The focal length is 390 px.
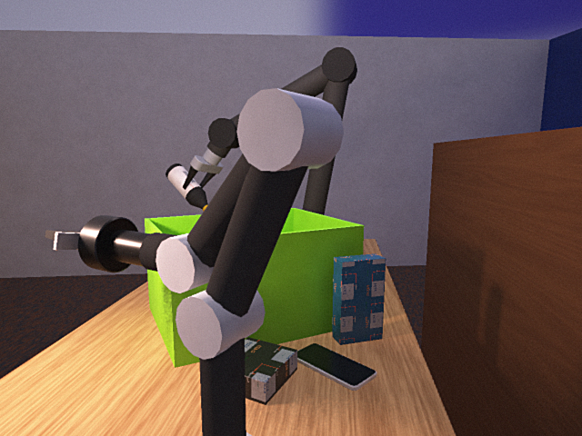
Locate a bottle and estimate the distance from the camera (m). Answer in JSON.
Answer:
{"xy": [191, 190], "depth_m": 1.285}

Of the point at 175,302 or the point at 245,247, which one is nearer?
the point at 245,247

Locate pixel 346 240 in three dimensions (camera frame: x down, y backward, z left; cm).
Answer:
(4.5, -80.7, -11.1)

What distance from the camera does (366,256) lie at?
780mm

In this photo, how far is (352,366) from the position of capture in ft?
2.220

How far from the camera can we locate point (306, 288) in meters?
0.778

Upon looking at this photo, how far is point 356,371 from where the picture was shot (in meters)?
0.663

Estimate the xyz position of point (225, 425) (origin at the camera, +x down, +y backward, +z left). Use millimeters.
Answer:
(219, -409, 69)

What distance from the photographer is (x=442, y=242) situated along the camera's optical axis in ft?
4.815

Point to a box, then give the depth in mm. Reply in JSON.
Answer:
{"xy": [266, 369], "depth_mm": 608}

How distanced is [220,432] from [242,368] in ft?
0.232

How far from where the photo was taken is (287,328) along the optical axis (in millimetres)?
771

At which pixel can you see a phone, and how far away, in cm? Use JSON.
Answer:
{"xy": [336, 366], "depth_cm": 67.5}

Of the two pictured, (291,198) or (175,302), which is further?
(175,302)

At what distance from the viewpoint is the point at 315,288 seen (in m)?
0.788

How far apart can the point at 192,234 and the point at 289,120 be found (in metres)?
0.191

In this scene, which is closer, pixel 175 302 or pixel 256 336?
pixel 175 302

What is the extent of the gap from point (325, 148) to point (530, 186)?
2.154ft

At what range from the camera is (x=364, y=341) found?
78.3cm

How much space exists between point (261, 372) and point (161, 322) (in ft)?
0.922
